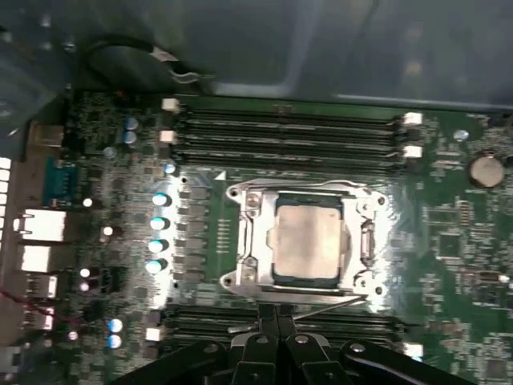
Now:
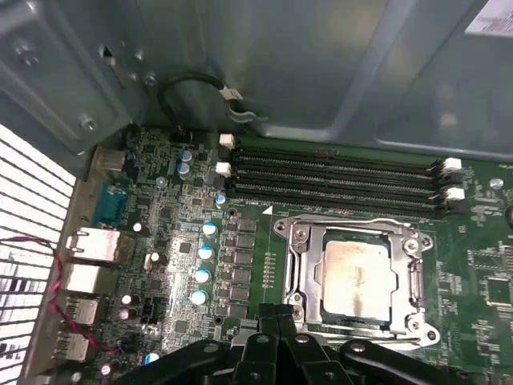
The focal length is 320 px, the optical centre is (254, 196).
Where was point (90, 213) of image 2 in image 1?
[37, 192]
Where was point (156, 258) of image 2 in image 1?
[110, 232]
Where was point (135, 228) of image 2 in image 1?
[86, 204]
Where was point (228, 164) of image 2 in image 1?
[172, 132]
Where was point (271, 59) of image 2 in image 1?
[195, 19]
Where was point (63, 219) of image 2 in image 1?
[5, 204]
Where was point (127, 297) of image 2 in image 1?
[86, 271]
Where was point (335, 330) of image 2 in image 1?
[286, 290]
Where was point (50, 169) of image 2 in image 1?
out of view
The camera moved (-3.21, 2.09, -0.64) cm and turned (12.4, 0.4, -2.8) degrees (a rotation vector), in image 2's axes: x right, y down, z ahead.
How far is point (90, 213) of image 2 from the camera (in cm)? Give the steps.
In image 1: (37, 192)
Lens distortion: small
Without the rotation = (37, 192) rotated by (-12.4, -0.4, 2.8) degrees = (29, 251)
Shift in x = 29 − 90 = -61 px
Pixels from centre = 29 − 254 = -225 px
Depth = (focal length × move right − pixels from centre × move ahead) ÷ shift = (320 × (-3.21) − (-225) × (-0.64)) ÷ (-61) = (-1027.2 − 144) ÷ (-61) = -1171.2 ÷ (-61) = 19.2 cm
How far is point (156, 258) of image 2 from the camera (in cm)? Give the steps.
In image 1: (110, 232)
Lens distortion: small
Without the rotation = (110, 232) rotated by (-12.4, -0.4, 2.8) degrees = (97, 298)
Shift in x = 97 − 156 = -59 px
Pixels from centre = 97 − 254 = -157 px
Depth = (focal length × move right − pixels from centre × move ahead) ÷ shift = (320 × (-3.21) − (-157) × (-0.64)) ÷ (-59) = (-1027.2 − 100.48) ÷ (-59) = -1127.68 ÷ (-59) = 19.1 cm
